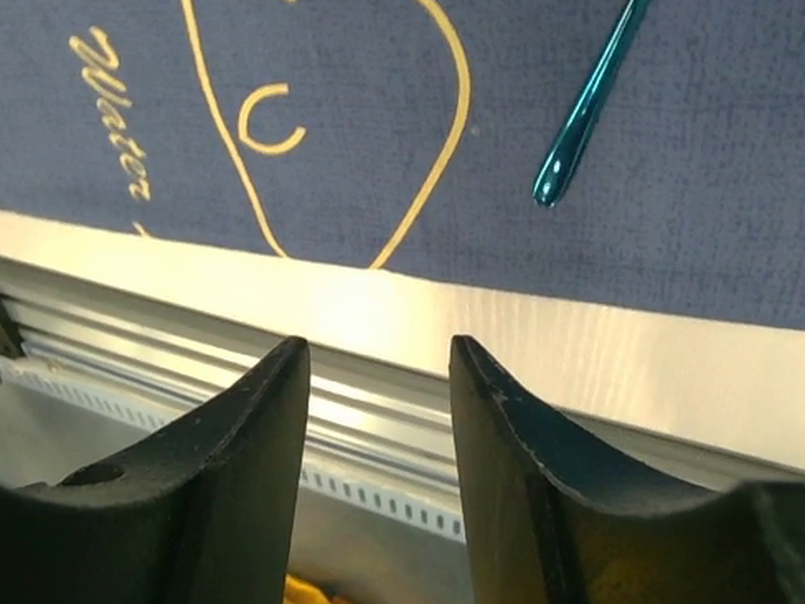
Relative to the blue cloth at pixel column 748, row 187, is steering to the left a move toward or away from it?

away from

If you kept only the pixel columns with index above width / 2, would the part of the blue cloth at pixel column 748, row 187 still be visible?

yes

